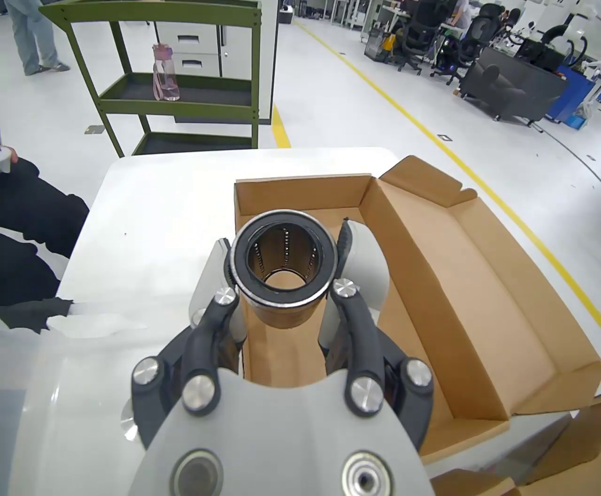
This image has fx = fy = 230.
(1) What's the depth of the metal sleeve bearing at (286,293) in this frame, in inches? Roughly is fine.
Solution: approximately 4 in
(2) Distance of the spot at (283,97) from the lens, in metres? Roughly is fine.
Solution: approximately 2.07 m
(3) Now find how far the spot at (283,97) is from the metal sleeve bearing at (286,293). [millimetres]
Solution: approximately 2394 mm
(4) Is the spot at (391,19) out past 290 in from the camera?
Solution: no
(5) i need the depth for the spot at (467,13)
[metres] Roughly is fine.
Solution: approximately 2.70 m
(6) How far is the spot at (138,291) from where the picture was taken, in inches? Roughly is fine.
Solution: approximately 11 in
